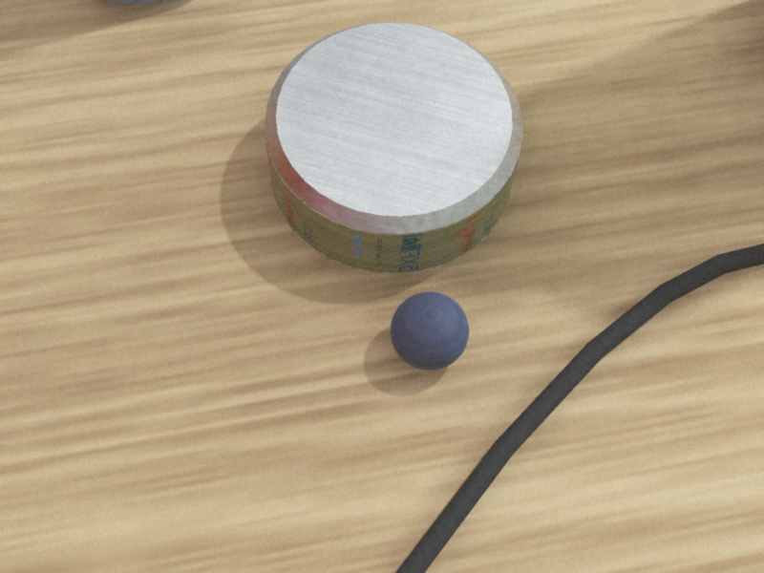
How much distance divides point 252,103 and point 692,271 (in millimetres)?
167

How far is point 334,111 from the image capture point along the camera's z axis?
0.344 m

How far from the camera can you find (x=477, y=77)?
35.2 cm

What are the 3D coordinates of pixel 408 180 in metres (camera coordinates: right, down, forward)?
(0.008, -0.034, 0.333)

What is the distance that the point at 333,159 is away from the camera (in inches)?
13.23

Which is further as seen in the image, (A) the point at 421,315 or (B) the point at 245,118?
(B) the point at 245,118

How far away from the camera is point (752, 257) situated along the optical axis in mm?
357

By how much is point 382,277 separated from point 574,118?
0.097 meters

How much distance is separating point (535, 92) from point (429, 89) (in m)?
0.061

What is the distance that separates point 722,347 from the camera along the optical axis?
34.9 centimetres

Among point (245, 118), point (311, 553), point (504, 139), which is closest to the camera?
point (311, 553)

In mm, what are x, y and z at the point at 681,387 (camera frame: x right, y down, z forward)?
(97, 33, 342)

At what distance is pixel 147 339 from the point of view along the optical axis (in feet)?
1.128

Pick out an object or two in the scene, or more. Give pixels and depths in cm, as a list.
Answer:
- can (392,146): 33.9 cm

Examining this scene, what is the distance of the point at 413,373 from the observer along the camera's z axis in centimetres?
34.1

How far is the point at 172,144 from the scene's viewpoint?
0.379 meters

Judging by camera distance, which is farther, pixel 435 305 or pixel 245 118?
pixel 245 118
